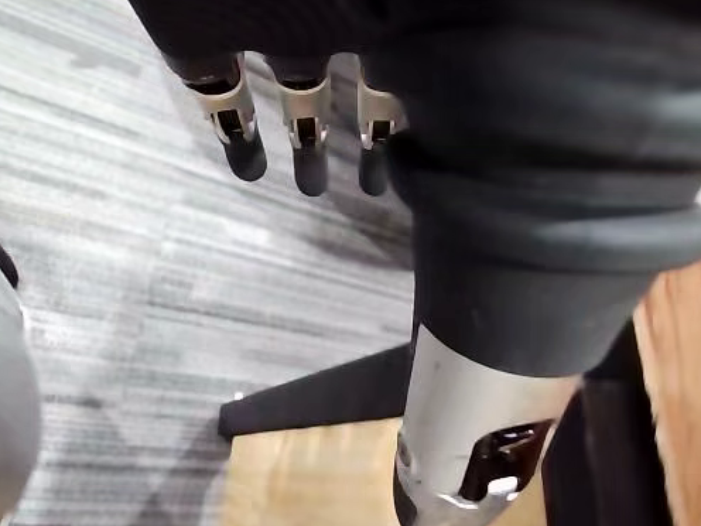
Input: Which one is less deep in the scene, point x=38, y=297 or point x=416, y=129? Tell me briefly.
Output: Out of point x=38, y=297 and point x=416, y=129, closest to the camera is point x=416, y=129.
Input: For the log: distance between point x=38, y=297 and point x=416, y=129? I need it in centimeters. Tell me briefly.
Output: Measured in 3D, the distance from point x=38, y=297 to point x=416, y=129 is 70.1 centimeters.
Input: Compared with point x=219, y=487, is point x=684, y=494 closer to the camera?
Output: yes
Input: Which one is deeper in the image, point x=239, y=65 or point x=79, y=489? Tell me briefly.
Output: Comparing how far point x=79, y=489 and point x=239, y=65 are from the camera, the farther is point x=79, y=489.
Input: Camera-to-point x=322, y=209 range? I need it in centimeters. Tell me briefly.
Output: Point x=322, y=209 appears at a camera distance of 88.5 centimeters.
